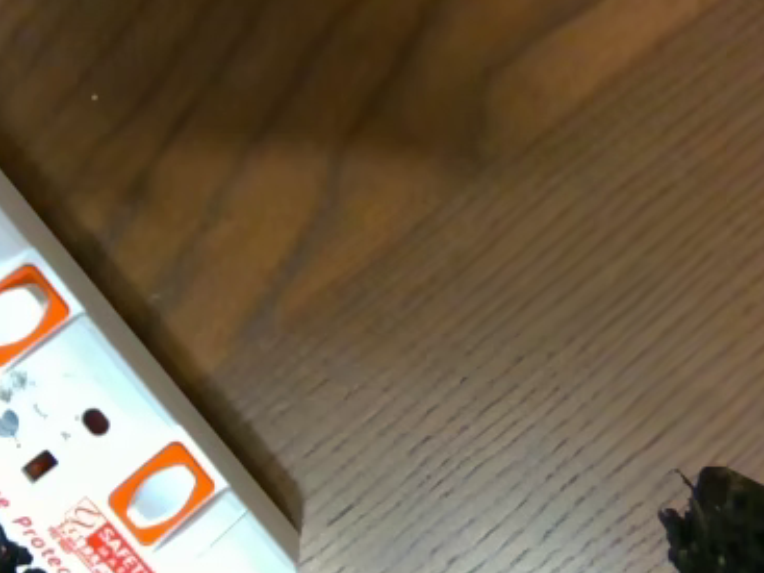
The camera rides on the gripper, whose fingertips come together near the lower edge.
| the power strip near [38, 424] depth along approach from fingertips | 0.058 m. |
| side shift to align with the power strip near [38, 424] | Left by 0.065 m. |
